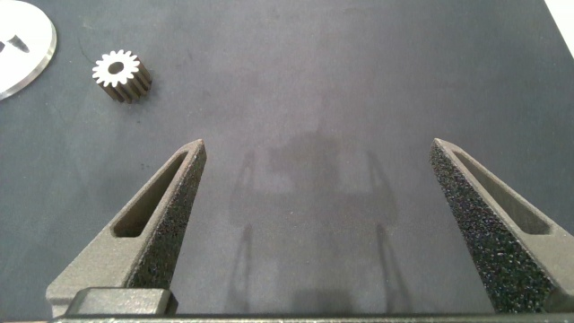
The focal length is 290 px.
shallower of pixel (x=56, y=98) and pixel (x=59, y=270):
pixel (x=59, y=270)
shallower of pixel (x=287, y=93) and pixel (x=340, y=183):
pixel (x=340, y=183)
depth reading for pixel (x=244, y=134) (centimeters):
26.0
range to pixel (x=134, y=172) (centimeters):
24.8
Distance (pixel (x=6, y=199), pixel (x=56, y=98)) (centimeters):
10.2
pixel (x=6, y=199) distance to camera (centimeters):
24.1
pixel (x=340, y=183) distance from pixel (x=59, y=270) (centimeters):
22.5
